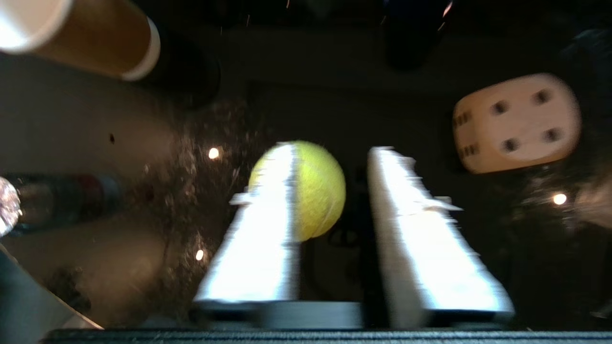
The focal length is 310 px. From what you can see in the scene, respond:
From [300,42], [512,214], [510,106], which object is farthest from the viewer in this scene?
[300,42]

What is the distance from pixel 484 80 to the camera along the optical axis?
227mm

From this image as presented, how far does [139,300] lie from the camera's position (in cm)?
28.1

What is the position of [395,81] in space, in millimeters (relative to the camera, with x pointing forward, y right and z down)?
(243, 71, -73)

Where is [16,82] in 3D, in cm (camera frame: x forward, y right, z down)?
(32.5, -30.5, -9.8)

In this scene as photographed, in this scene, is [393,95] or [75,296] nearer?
[393,95]

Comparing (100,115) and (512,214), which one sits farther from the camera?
(100,115)

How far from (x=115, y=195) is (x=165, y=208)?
0.056 metres

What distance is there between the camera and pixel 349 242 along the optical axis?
0.244m

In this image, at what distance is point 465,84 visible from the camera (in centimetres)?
23.0

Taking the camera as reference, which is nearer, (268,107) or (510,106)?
(510,106)

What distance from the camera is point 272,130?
26.4cm

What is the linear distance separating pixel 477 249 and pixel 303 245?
131mm

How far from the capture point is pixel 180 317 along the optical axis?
27.1 cm

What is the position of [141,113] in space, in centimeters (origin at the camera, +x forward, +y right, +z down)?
(29.2, -15.7, -5.8)

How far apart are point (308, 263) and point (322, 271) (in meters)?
0.013

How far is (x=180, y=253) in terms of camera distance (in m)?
0.276

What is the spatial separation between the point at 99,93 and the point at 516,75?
1.204 ft

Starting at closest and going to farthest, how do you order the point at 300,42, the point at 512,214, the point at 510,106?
the point at 510,106
the point at 512,214
the point at 300,42

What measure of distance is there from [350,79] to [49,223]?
1.065ft

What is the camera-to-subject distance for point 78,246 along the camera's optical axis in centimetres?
29.9

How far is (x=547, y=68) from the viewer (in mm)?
216

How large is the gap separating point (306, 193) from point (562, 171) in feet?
0.590
